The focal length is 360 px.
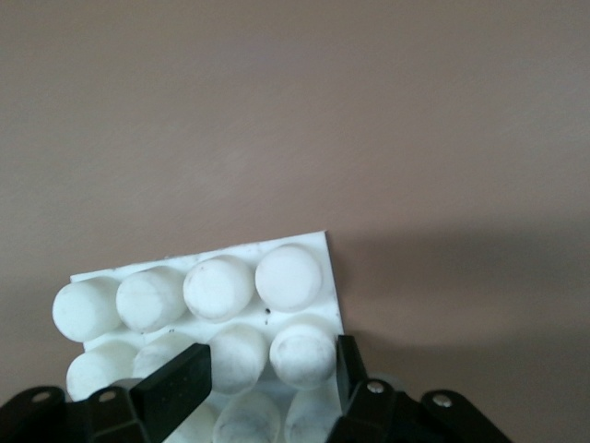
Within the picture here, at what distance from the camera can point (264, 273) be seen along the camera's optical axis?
0.137 metres

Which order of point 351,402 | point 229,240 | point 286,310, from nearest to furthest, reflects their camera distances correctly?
point 351,402 → point 286,310 → point 229,240

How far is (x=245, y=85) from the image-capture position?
16.2 cm

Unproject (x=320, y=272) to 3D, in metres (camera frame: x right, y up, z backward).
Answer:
(0.009, -0.019, -0.140)

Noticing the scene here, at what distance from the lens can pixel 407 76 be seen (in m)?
0.152

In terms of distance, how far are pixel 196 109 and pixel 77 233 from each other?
0.284 feet

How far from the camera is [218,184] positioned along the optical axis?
16.6 centimetres

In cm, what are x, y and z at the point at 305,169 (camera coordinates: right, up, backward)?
(0.4, 2.4, -15.9)

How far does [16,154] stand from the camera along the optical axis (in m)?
0.181

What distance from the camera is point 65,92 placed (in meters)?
0.176

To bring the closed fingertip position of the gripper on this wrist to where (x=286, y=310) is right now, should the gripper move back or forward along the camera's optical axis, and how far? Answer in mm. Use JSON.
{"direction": "back", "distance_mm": 26}

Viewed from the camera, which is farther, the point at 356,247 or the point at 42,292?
the point at 42,292

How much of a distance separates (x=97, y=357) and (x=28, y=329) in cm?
6.1

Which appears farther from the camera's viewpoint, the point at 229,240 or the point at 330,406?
the point at 229,240

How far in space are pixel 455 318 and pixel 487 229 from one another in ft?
0.132

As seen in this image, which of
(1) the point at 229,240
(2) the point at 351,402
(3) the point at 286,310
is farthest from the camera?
(1) the point at 229,240

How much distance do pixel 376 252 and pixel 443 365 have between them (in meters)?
0.057

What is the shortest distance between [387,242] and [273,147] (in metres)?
0.066

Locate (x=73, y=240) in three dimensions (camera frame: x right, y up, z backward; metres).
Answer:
(-0.113, -0.009, -0.178)

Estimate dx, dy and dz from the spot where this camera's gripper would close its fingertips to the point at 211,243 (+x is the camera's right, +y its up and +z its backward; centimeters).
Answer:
(-2.9, 5.0, -0.3)

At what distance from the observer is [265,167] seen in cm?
16.2

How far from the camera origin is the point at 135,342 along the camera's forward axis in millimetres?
160

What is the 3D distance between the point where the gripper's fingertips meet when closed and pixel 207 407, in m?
0.036

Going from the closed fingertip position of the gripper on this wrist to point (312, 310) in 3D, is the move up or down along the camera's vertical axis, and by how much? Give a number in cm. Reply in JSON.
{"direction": "up", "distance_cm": 2.3}

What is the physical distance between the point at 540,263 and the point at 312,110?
11.6 cm

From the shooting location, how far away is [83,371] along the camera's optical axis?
6.04 inches

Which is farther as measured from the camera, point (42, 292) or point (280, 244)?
point (42, 292)
